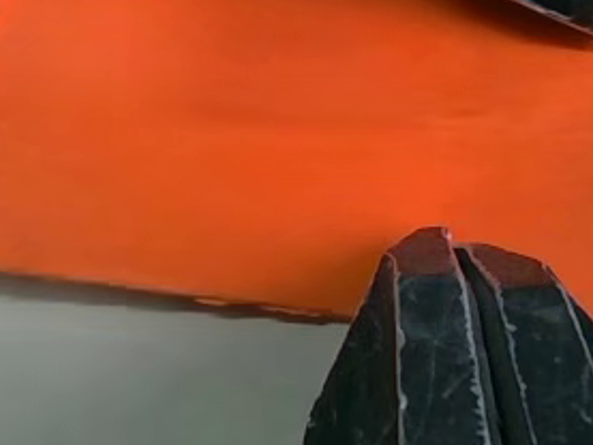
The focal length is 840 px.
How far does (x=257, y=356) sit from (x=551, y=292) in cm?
3.8

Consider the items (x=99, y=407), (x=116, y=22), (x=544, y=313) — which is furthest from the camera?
(x=116, y=22)

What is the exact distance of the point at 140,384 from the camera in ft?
0.320

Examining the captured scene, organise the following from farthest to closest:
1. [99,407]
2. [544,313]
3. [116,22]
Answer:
[116,22] → [99,407] → [544,313]

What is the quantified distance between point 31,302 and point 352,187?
41 mm

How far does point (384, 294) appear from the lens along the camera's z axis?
7.8cm

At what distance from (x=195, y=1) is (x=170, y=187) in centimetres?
3.2

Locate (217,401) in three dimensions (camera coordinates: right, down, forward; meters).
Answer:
(-0.009, 0.020, 0.097)

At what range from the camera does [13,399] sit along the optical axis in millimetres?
97

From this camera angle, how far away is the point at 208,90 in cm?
11.5

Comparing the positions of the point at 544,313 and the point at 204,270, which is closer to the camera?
the point at 544,313

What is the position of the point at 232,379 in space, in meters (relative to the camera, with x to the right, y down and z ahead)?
(-0.007, 0.018, 0.099)

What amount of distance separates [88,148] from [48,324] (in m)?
0.023

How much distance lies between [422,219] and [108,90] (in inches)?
1.77

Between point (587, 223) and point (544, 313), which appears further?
point (587, 223)

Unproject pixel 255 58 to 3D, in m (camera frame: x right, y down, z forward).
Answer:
(-0.006, -0.023, 0.119)

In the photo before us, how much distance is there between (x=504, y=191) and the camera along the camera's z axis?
0.360ft

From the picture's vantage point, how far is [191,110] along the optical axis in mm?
113

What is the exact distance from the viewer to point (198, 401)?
0.317 feet

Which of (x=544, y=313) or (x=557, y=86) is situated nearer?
(x=544, y=313)

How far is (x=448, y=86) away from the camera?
0.118 m

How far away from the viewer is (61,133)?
0.364 feet

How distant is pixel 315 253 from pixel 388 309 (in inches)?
1.20
